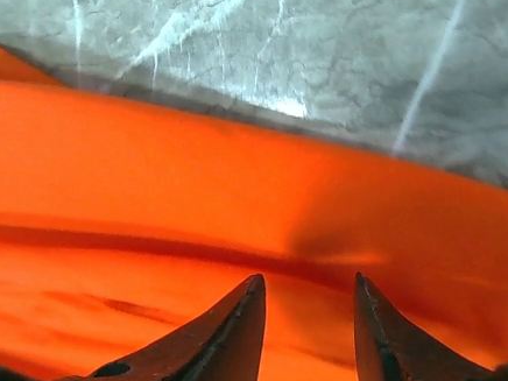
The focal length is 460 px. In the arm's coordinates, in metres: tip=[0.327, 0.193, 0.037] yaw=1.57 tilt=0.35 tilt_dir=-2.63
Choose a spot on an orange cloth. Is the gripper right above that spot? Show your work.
Orange cloth: at (103, 217)
Where the gripper would land: (317, 257)
Gap right in the image ≈ -0.081 m
Gap up in the image ≈ 0.009 m
Image right, in the arm's axes = (cos(yaw), sin(yaw)) = (cos(1.57), sin(1.57)) = (0.001, 1.000)
Image up, in the arm's axes = (-sin(yaw), cos(yaw)) = (-1.000, 0.001)
Move = gap right · image right + gap up · image up = -0.081 · (0.001, 1.000) + 0.009 · (-1.000, 0.001) = (-0.009, -0.081) m
New position = tip + move = (0.327, 0.193) + (-0.009, -0.081) = (0.318, 0.112) m
Distance to move = √((-0.009)² + (-0.081)²) = 0.081 m
Lined up (within 0.02 m)? 0.081 ≥ 0.02, so no
